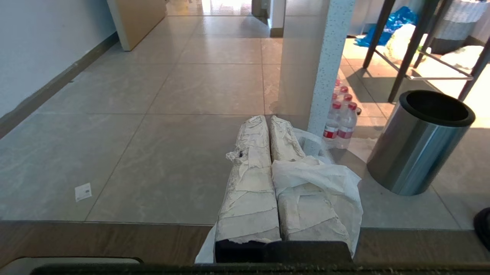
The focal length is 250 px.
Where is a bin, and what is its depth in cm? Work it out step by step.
Pixel: (421, 145)
Edge pixels: (382, 186), (446, 94)
Size in the image = sqrt((446 - 382)**2 + (186 - 94)**2) = 112 px
Real size ~ 37.6 cm
Distance = focal length * real size / size in the image = 250 * 37.6 / 112 = 83.9 cm
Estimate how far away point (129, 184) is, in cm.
93.7
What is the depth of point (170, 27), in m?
2.387
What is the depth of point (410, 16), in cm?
191.0
